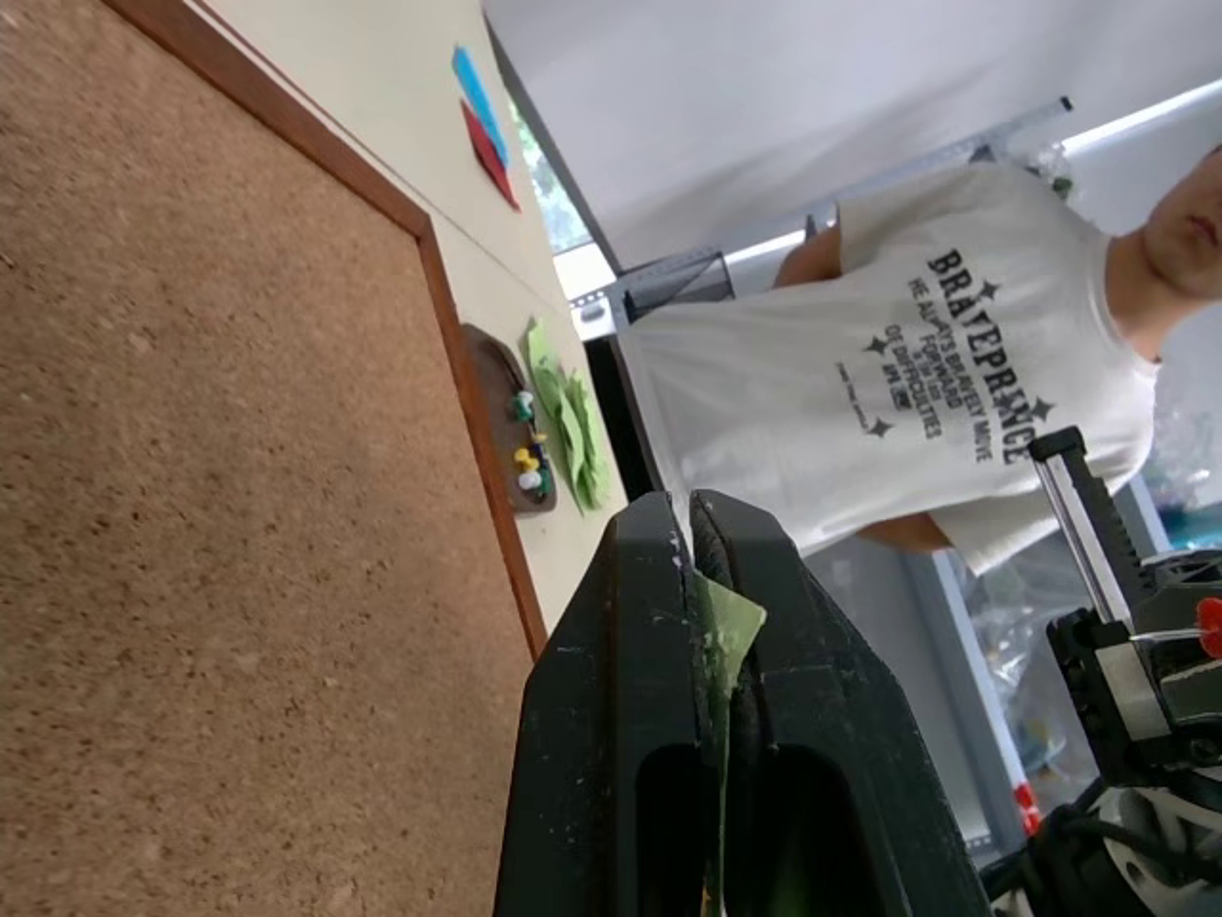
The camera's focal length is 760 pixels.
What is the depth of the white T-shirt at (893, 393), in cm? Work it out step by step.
Actual span ≈ 56.8 cm
Edge pixels: (662, 480), (1108, 314)
Span in the image = √((1108 - 662)² + (480 - 314)²) = 476 px
Distance from the camera = focal length · actual span / span in the image = 760 · 56.8 / 476 = 90.7 cm
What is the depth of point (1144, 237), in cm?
88.0
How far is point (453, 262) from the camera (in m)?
0.382
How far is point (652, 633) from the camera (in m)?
0.068
